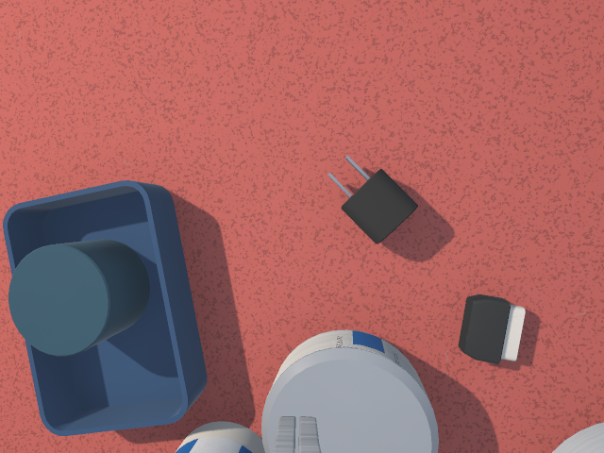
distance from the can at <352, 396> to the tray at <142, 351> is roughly 129 millimetres
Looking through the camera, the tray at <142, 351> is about 216 millimetres away.
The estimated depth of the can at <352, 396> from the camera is 168 millimetres.
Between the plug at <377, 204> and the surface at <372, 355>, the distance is 72 millimetres.
